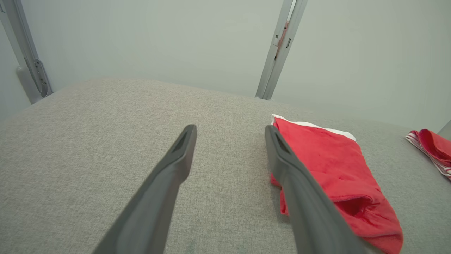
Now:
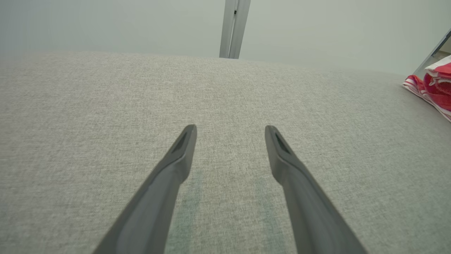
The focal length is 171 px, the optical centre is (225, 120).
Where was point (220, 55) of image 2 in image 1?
[256, 93]
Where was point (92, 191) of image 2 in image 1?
[197, 157]
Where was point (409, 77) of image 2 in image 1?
[412, 132]
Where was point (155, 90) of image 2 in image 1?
[221, 114]
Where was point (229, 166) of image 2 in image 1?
[262, 161]
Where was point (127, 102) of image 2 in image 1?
[207, 119]
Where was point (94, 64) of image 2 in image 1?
[184, 93]
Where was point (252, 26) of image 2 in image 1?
[286, 74]
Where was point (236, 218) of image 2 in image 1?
[264, 183]
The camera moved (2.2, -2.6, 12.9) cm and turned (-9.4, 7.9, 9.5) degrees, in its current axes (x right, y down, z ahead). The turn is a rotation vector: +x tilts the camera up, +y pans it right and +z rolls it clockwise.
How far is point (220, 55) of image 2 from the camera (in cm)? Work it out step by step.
In image 1: (256, 93)
Lens distortion: small
Without the rotation = (256, 93) rotated by (9.4, -7.9, -9.5) degrees = (226, 61)
Parallax in x = 226 - 220 = 6 px, too small to triangulate
Depth ≈ 62.4 cm
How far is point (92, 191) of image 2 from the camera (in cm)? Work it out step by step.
In image 1: (197, 157)
Lens distortion: small
Without the rotation = (197, 157) rotated by (9.4, -7.9, -9.5) degrees = (177, 135)
Parallax in x = 177 - 92 = 85 px
Pixels from centre = 177 - 225 = -48 px
Depth = (focal length · move right - pixels from centre · move ahead) / parallax = (171 · 2.2 - (-48) · 12.9) / 85 = (376.2 - (-619.2)) / 85 = 995.4 / 85 = 11.7 cm
